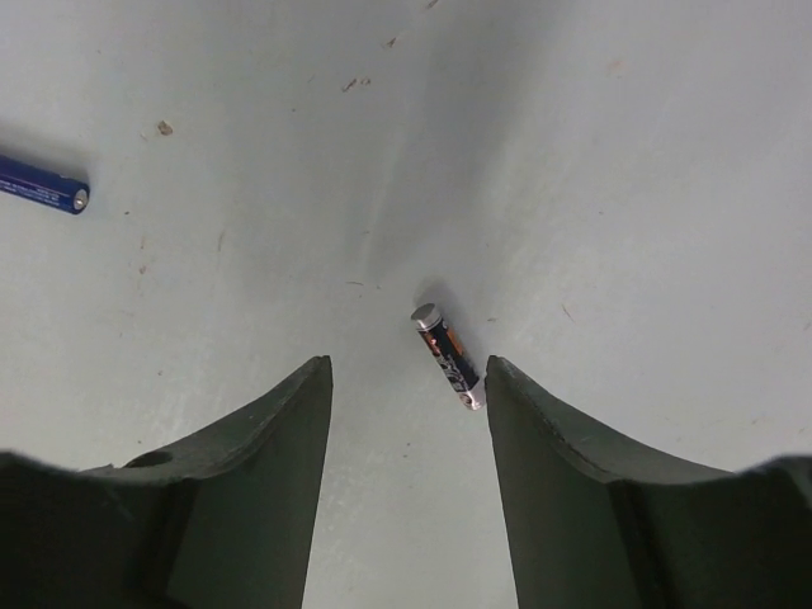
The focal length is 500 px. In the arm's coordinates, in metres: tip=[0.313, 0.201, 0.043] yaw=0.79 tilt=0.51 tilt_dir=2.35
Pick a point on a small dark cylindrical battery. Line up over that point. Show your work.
Small dark cylindrical battery: pixel (440, 339)
Where the gripper would land: (407, 328)
Error right in the image ≈ 0.011 m
Error up in the image ≈ 0.000 m
Image right, in the arm's axes = (cos(yaw), sin(yaw)) = (cos(0.79), sin(0.79)) = (0.704, 0.710)
Image up, in the arm's axes = (-sin(yaw), cos(yaw)) = (-0.710, 0.704)
Move = error right * image right + error up * image up = 0.011 * (0.704, 0.710) + 0.000 * (-0.710, 0.704) = (0.008, 0.008) m
Target = tip + move = (0.313, 0.201) + (0.008, 0.008) = (0.321, 0.209) m
Distance to move = sqrt(0.008^2 + 0.008^2) = 0.011 m
Lined up already (within 0.02 m)? 0.011 < 0.02, so yes
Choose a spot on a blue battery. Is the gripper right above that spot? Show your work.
Blue battery: pixel (23, 180)
Where the gripper would land: (407, 328)
Error right in the image ≈ -0.111 m
Error up in the image ≈ 0.054 m
Image right, in the arm's axes = (cos(yaw), sin(yaw)) = (cos(0.79), sin(0.79)) = (0.704, 0.710)
Image up, in the arm's axes = (-sin(yaw), cos(yaw)) = (-0.710, 0.704)
Move = error right * image right + error up * image up = -0.111 * (0.704, 0.710) + 0.054 * (-0.710, 0.704) = (-0.116, -0.041) m
Target = tip + move = (0.313, 0.201) + (-0.116, -0.041) = (0.197, 0.160) m
Distance to move = sqrt((-0.116)^2 + (-0.041)^2) = 0.123 m
Lined up (within 0.02 m)? 0.123 >= 0.02, so no
